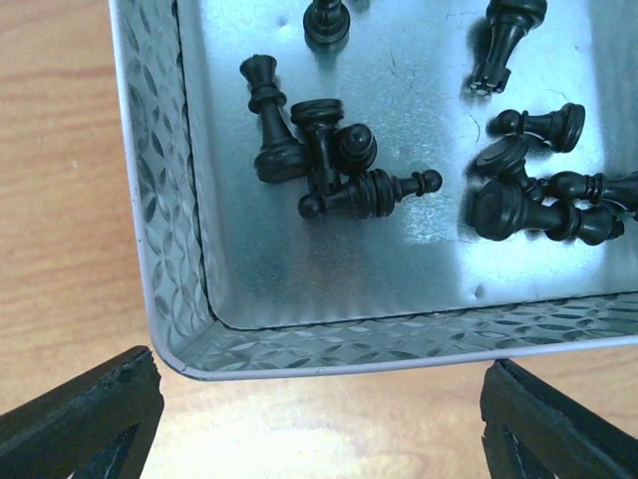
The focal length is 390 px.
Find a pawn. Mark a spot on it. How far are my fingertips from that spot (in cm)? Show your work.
Where the fingertips would meet: at (324, 370), depth ≈ 9.6 cm
Pawn: at (559, 129), depth ≈ 12.5 cm
Forward = object depth - fingertip depth = 12.5 - 9.6 = 2.9 cm
Right of the fingertips ≈ 7.7 cm
Down from the fingertips ≈ -6.8 cm
Straight-line distance = √(forward² + right² + down²) = √(2.9² + 7.7² + (-6.8)²) = 10.7 cm
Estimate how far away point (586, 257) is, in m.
0.135
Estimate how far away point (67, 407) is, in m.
0.063
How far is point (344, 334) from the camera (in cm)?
11.5
